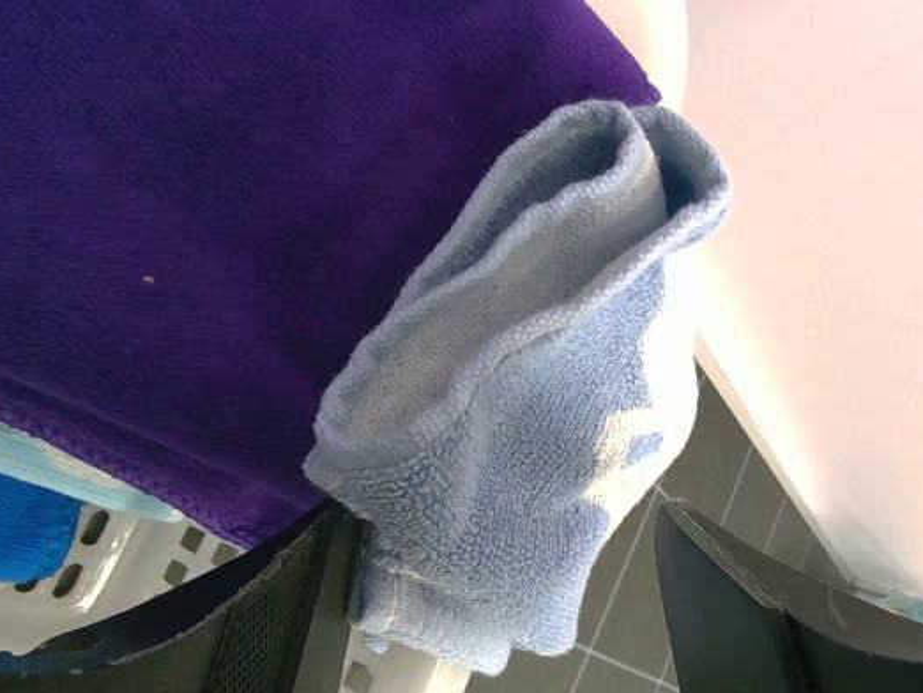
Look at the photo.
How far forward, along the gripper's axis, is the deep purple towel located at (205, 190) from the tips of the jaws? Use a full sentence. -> Depth-wise, along the approach, the deep purple towel located at (205, 190) lies in front of the fingers by 4.4 centimeters.
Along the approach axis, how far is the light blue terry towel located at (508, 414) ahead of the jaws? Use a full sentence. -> Depth-wise, along the approach, the light blue terry towel located at (508, 414) lies in front of the fingers by 0.7 centimeters.
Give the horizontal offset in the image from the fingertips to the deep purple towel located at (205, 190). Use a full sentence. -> Measured left/right from the fingertips, the deep purple towel located at (205, 190) sits 6.0 centimeters to the left.
